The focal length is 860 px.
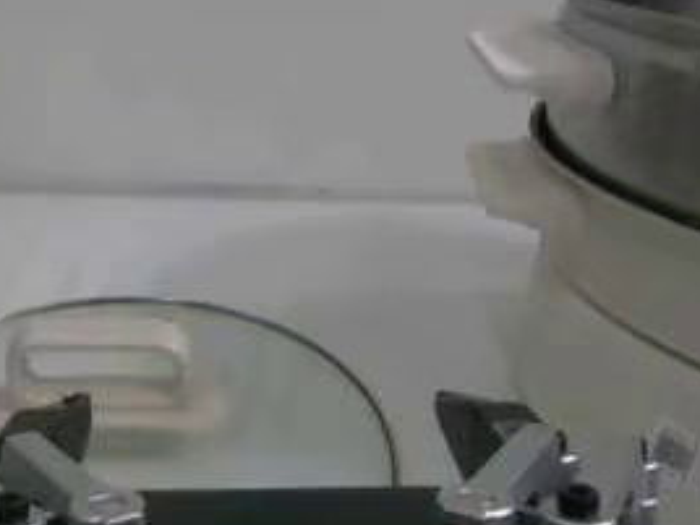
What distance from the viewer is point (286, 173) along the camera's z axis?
0.729 m

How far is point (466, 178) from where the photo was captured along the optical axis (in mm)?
738

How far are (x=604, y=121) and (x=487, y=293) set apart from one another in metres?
0.250

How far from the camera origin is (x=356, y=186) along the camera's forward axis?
2.419 feet

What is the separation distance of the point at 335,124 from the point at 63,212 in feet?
0.769

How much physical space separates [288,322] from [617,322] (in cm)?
22.5

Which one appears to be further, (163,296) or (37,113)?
(37,113)

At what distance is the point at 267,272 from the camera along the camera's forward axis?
0.606m

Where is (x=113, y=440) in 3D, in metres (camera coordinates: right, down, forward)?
(-0.115, 0.086, 0.408)

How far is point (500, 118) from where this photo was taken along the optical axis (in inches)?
28.31

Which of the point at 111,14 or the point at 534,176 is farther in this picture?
the point at 111,14

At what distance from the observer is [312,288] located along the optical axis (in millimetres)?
587

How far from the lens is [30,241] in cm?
62.4

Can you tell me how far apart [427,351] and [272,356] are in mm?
94

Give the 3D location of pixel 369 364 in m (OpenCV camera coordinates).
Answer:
(0.009, 0.058, 0.510)

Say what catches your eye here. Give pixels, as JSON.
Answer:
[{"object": "glass lid", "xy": [97, 406]}]

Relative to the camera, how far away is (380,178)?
28.95 inches

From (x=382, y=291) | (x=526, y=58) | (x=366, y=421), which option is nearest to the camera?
(x=526, y=58)
